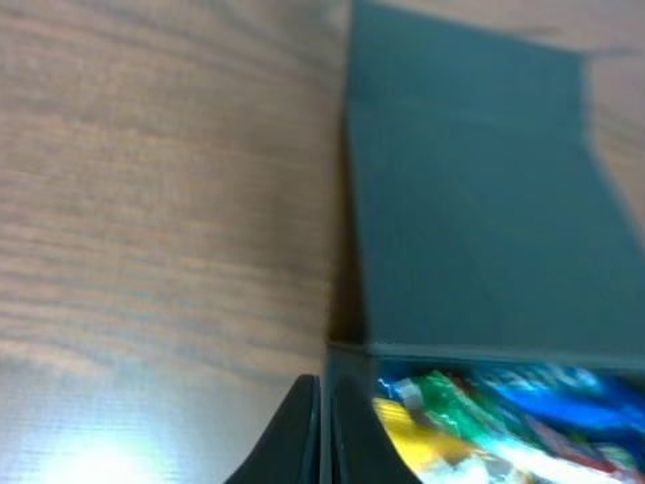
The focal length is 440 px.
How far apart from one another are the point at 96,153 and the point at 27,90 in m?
0.053

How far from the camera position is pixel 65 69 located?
26.0 cm

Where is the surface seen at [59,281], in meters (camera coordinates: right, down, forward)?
(-0.146, 0.022, 0.241)

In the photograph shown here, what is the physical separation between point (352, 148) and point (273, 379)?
149mm

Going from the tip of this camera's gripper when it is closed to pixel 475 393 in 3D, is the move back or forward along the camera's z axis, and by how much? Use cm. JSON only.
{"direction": "forward", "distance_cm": 13.9}

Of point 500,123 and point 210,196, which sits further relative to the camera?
point 500,123

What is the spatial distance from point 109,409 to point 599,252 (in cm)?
30.2

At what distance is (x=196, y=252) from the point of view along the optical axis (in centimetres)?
26.2

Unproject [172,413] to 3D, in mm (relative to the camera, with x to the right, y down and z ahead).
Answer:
(-84, 96, 244)

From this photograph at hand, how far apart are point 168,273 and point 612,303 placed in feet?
0.835

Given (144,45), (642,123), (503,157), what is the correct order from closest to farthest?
(144,45) → (503,157) → (642,123)

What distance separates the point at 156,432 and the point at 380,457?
220 mm

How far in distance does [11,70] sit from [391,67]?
0.791 feet

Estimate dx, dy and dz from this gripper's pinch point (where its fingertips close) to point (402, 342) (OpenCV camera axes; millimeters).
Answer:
(38, 12, 105)

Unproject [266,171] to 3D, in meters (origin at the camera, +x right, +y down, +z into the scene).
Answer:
(-0.036, -0.045, 0.280)

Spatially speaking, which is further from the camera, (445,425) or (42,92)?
(42,92)

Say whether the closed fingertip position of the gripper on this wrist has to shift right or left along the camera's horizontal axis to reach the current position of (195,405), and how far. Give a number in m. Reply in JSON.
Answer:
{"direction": "left", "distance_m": 0.072}

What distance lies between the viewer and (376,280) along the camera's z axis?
217 mm

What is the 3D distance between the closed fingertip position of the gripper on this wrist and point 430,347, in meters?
0.120

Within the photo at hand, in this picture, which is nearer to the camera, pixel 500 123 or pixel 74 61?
pixel 74 61

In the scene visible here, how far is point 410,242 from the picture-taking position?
0.237 meters

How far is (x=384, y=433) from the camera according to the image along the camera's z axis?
68mm

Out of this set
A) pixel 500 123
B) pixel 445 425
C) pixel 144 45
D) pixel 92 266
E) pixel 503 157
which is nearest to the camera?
pixel 445 425

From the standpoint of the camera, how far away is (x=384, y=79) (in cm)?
31.1

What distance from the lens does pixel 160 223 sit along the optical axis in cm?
25.9

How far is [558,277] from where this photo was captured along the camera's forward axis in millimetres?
246

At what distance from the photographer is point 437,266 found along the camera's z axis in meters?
0.231
